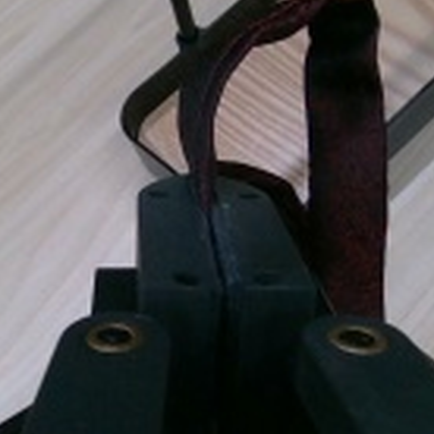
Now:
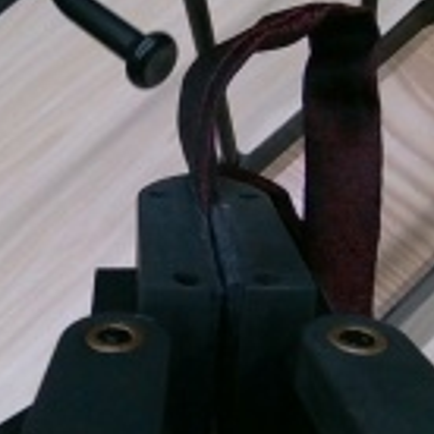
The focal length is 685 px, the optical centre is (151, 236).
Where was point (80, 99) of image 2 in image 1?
out of view
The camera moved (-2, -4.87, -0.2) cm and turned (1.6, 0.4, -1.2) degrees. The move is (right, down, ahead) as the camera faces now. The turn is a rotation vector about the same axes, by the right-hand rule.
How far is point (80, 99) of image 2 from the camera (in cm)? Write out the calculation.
In image 1: out of view, so can't triangulate
Depth ≈ 40.5 cm
